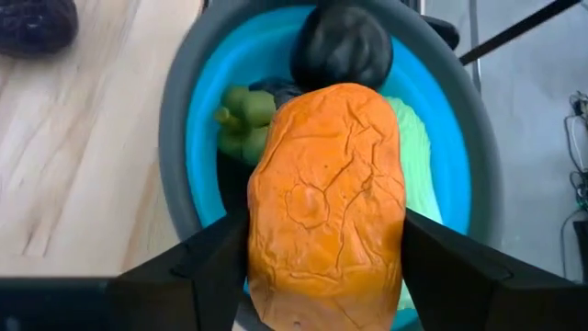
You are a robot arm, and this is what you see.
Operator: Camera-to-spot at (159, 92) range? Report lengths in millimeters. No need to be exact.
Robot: 237 millimeters
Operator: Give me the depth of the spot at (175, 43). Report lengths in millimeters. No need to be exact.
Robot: 252 millimeters
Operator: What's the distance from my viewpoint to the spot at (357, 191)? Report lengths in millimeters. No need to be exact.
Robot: 89 millimeters
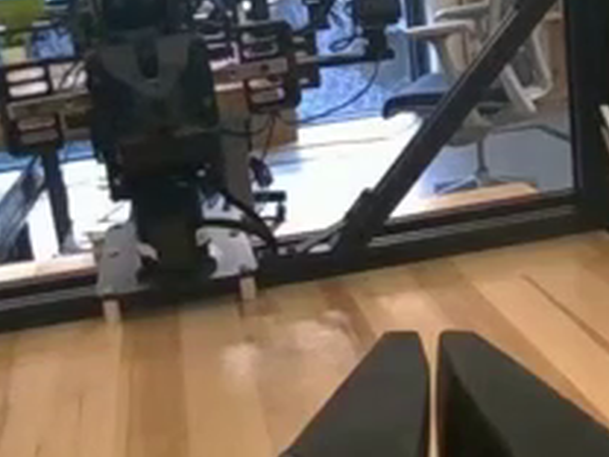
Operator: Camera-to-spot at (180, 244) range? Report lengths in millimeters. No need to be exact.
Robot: 761 millimeters
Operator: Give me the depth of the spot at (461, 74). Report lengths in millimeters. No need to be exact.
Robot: 756 millimeters
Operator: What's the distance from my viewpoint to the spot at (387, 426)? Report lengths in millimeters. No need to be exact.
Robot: 79 millimeters
